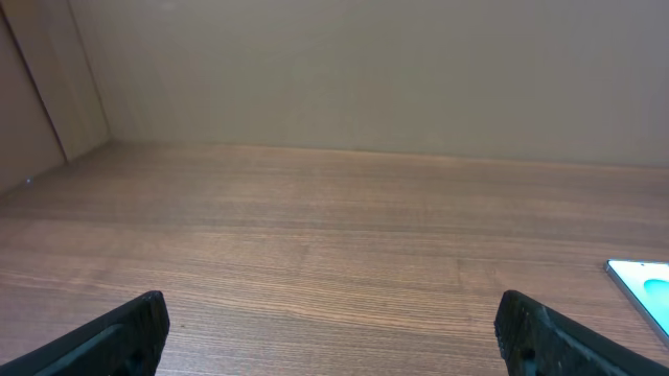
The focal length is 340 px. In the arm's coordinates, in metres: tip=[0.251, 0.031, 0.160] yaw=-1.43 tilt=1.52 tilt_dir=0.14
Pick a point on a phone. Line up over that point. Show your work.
Phone: at (640, 277)
Where the gripper would land: below the image
Gap right in the image ≈ 0.311 m
Gap up in the image ≈ 0.187 m
Image right, in the arm's axes = (cos(yaw), sin(yaw)) = (cos(-1.43), sin(-1.43)) = (0.140, -0.990)
Image up, in the arm's axes = (-sin(yaw), cos(yaw)) = (0.990, 0.140)
Move = gap right × image right + gap up × image up = 0.311 × (0.140, -0.990) + 0.187 × (0.990, 0.140) = (0.229, -0.282) m
Target = tip + move = (0.251, 0.031) + (0.229, -0.282) = (0.480, -0.251) m
Distance to move = √(0.229² + (-0.282)²) = 0.363 m
Lined up to begin with (within 0.02 m)? 0.363 ≥ 0.02, so no
